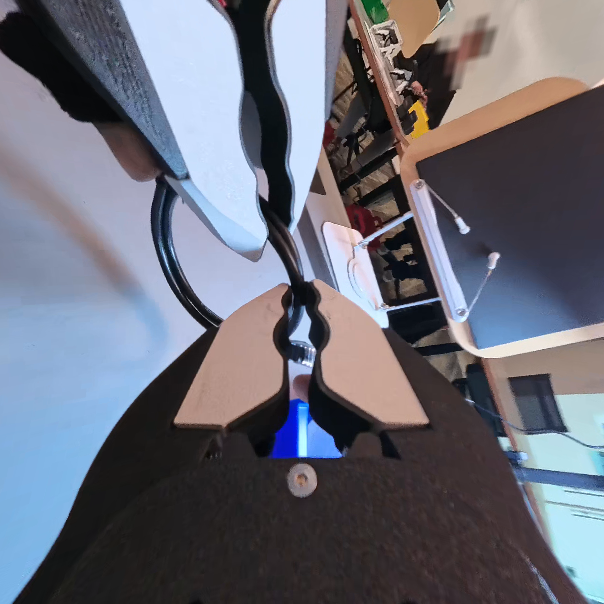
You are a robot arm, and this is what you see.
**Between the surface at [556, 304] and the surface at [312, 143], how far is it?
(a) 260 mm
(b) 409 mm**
b

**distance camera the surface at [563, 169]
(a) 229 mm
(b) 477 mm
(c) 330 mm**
c

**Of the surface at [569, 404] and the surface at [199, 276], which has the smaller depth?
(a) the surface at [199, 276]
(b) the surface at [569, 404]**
a

